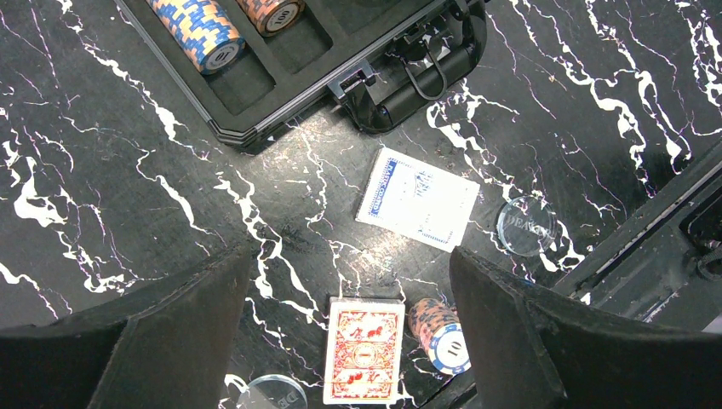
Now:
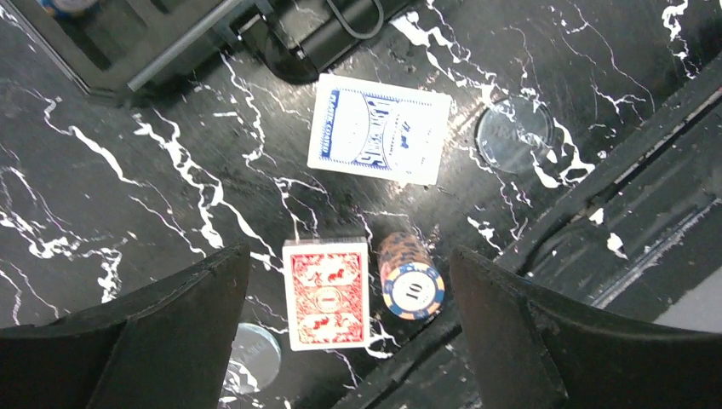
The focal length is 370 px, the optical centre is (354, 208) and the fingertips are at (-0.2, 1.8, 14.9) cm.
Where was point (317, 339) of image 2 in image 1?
[348, 394]
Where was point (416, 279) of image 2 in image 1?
[457, 337]
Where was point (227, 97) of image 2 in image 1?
[301, 168]
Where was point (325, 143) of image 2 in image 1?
[376, 202]
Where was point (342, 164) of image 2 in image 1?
[387, 224]
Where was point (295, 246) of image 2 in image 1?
[342, 302]
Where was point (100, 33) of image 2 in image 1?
[224, 88]
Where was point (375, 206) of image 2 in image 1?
[411, 273]
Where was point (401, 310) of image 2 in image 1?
[443, 365]
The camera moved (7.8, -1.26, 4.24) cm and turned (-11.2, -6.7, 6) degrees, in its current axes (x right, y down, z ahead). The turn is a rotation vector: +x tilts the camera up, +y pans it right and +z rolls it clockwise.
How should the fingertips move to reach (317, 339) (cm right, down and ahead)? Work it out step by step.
Same point in image 1: (348, 394)
Lens distortion: small
Corrected for the turn = (348, 394) rotated by (11.2, 6.7, -6) degrees = (405, 309)
Shift in x = 405 - 317 = 88 px
Pixels from centre = 405 - 354 = 51 px
Depth = (focal length * move right - pixels from centre * move ahead) / shift = (370 * 7.8 - 51 * 4.24) / 88 = (2886 - 216.24) / 88 = 2669.76 / 88 = 30.3 cm
Right of the camera = (x - centre x) * depth / focal length = (317 - 354) * 30.3 / 370 = -3.0 cm
Down from the camera = (y - centre y) * depth / focal length = (339 - 208) * 30.3 / 370 = 10.7 cm
From the fingertips = (right, down, depth) - fingertips = (-3.0, 10.7, 30.3) - (-0.2, 1.8, 14.9) = (-2.8, 8.9, 15.4) cm
Would the fingertips close on that exact spot? no
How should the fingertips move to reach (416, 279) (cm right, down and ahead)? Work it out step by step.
Same point in image 1: (457, 337)
Lens distortion: small
Corrected for the turn = (457, 337) rotated by (11.2, 6.7, -6) degrees = (509, 250)
Shift in x = 509 - 416 = 93 px
Pixels from centre = 509 - 354 = 155 px
Depth = (focal length * move right - pixels from centre * move ahead) / shift = (370 * 7.8 - 155 * 4.24) / 93 = (2886 - 657.2) / 93 = 2228.8 / 93 = 24.0 cm
Right of the camera = (x - centre x) * depth / focal length = (416 - 354) * 24.0 / 370 = 4.0 cm
Down from the camera = (y - centre y) * depth / focal length = (279 - 208) * 24.0 / 370 = 4.6 cm
From the fingertips = (right, down, depth) - fingertips = (4.0, 4.6, 24.0) - (-0.2, 1.8, 14.9) = (4.2, 2.8, 9.1) cm
Would the fingertips close on that exact spot? no
